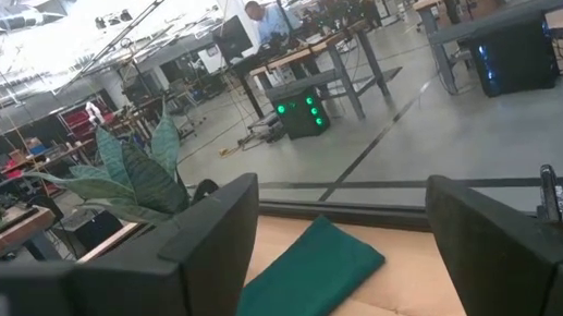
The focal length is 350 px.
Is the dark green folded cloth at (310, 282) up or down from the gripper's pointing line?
down
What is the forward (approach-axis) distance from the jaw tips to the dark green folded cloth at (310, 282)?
~18.6 cm
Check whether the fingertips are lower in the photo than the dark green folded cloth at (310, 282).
no
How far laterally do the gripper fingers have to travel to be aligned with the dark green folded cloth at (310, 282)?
left by 1.5 cm
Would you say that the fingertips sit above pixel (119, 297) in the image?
yes
